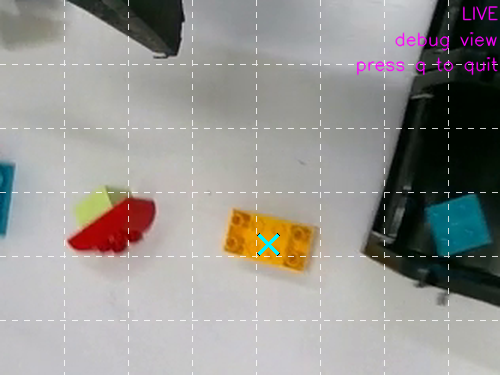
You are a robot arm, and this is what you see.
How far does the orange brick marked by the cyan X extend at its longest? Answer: approximately 2.5in
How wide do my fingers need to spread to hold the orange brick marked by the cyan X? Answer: approximately 1.3in
